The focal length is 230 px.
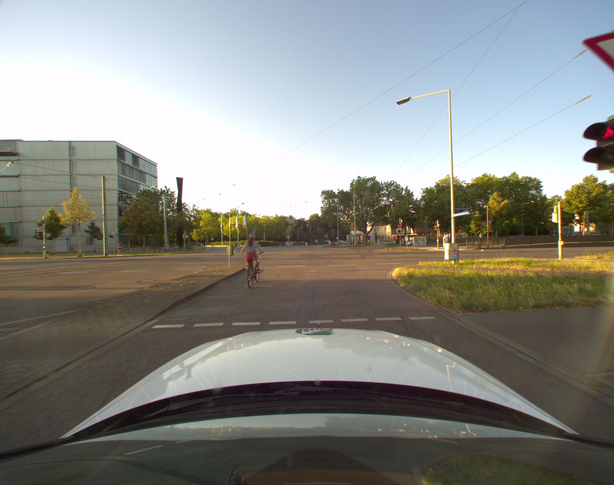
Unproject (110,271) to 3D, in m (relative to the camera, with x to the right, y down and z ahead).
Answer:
(-11.03, 1.65, 12.63)

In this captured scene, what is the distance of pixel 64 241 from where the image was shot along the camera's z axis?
5475cm

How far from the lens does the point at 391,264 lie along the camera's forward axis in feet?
43.9

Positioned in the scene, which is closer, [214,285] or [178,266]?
[214,285]

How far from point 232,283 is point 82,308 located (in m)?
3.98

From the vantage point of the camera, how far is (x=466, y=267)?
11353 mm

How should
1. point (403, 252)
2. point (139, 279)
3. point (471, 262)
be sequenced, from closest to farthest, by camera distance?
1. point (139, 279)
2. point (471, 262)
3. point (403, 252)

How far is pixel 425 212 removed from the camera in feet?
186

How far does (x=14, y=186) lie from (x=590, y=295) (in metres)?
91.9

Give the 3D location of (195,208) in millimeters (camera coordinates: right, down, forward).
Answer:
(-25801, -7295, 51265)

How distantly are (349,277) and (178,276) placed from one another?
7.69 metres

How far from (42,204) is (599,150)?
8530 centimetres

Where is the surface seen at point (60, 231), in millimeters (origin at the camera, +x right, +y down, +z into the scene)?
(-37997, -1400, 34835)

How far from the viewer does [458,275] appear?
8.54m

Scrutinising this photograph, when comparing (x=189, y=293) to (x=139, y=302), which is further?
(x=189, y=293)

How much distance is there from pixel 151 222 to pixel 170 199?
42.2ft

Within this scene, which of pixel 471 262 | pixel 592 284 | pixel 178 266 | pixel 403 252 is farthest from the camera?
pixel 403 252

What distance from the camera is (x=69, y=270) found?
13.3 m

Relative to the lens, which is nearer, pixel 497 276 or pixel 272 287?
pixel 272 287

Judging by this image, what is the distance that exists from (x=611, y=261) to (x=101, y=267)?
28223 millimetres

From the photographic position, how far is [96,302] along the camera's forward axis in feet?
17.7

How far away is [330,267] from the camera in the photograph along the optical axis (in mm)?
12819

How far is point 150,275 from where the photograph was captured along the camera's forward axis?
433 inches
